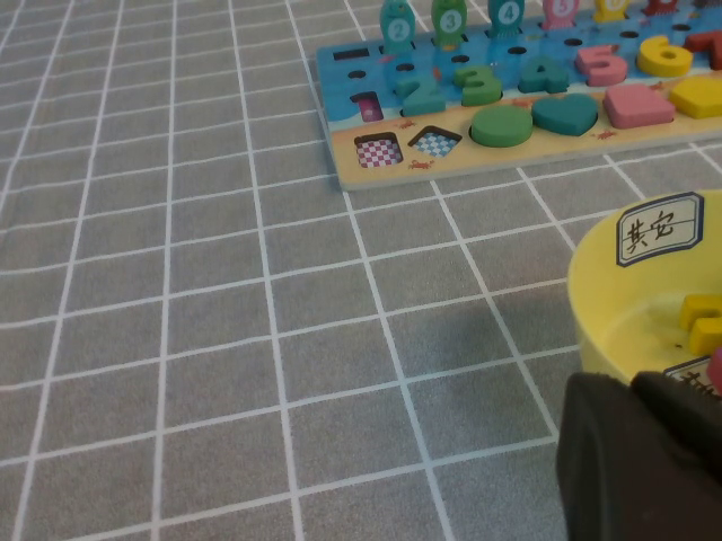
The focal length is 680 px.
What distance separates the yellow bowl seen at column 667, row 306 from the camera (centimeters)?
28.4 cm

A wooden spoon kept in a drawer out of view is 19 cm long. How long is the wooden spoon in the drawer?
The wooden spoon is 19 cm long.

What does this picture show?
A grey surface marked with white lines holds a colourful wooden number puzzle at the top and a round yellow container with small items in it at the right, next to a dark gripper.

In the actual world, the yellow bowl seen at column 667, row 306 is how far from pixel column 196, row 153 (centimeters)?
28.0 cm

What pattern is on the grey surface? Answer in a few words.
A grid of white lines

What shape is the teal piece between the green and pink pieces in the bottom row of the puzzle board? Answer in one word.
Heart

